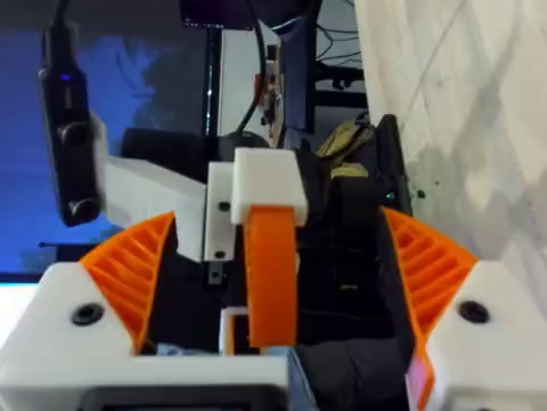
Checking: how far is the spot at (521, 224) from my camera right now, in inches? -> 10.4 in
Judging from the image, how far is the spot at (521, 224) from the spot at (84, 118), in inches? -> 11.6 in
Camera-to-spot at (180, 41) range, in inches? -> 96.0 in
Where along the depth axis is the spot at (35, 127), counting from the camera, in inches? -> 91.5 in
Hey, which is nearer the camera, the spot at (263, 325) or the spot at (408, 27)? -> The spot at (263, 325)
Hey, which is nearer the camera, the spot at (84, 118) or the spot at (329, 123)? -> The spot at (84, 118)
